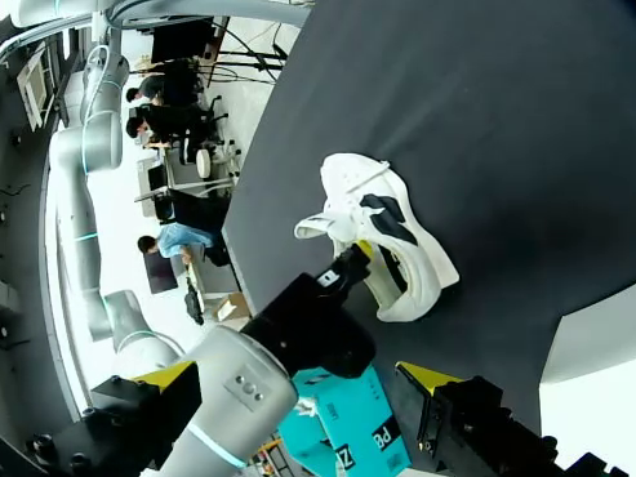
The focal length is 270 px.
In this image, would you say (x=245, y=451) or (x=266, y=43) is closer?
(x=245, y=451)

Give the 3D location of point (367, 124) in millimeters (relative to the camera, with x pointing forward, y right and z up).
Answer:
(415, 82, 188)

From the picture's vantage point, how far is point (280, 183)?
68.1 cm

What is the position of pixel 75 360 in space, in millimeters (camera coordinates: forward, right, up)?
(2015, -2869, -1378)

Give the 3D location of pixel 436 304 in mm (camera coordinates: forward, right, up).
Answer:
(375, 180, -96)

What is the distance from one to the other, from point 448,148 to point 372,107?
0.487ft

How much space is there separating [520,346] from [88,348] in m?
3.748

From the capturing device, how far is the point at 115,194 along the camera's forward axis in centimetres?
311.1

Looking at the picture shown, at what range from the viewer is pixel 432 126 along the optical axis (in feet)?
1.060

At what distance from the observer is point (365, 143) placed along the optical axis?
42.8 centimetres

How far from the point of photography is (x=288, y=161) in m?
0.628

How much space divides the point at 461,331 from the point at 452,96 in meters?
0.323

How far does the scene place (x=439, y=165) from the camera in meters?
0.332

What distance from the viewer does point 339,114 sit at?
457mm

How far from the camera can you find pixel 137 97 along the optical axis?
2.888 m

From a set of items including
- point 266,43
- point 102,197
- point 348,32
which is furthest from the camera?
point 102,197

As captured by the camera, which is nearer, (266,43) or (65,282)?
(266,43)

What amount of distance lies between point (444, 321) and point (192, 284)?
2883mm

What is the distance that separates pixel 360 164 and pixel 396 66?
16.9cm

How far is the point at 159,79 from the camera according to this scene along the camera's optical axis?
289.5 cm

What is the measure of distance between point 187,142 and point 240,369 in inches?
139.08

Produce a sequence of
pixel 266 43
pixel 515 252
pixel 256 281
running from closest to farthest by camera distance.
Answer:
pixel 515 252 → pixel 256 281 → pixel 266 43

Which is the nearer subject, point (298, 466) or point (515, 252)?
point (515, 252)
